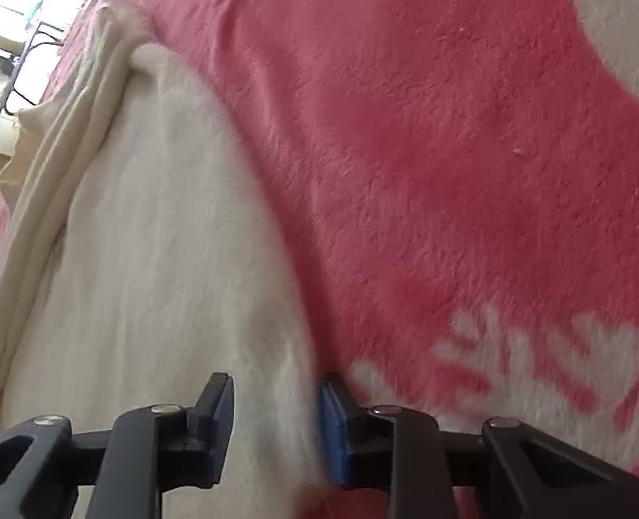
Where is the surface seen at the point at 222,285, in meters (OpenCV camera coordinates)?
(-0.038, 0.010, 0.205)

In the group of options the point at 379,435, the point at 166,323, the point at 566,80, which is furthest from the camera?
the point at 166,323

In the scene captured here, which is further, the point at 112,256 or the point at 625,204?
the point at 112,256

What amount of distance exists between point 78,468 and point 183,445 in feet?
0.067

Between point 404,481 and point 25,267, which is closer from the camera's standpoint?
point 404,481

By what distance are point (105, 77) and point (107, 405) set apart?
0.859 ft

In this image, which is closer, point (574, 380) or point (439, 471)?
point (439, 471)

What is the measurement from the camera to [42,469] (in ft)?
0.223

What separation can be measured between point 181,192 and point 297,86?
78mm

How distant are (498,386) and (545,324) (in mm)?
19

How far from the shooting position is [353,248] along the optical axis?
0.574ft

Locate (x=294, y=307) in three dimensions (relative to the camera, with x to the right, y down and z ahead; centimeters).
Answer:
(-0.8, 1.6, 17.7)

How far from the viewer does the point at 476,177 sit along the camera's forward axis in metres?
0.147

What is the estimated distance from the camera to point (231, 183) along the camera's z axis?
221 millimetres

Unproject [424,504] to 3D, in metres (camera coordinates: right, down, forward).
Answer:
(0.015, 0.033, 0.066)

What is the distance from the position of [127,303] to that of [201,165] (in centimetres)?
8.8

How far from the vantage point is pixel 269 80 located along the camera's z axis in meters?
0.240

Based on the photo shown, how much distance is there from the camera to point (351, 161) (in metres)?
0.186

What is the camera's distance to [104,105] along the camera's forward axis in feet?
1.271

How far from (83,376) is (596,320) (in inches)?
11.49

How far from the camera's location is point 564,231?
0.406ft

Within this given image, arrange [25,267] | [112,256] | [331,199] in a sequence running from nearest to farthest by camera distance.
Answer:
1. [331,199]
2. [112,256]
3. [25,267]

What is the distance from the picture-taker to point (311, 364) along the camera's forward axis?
16.0cm
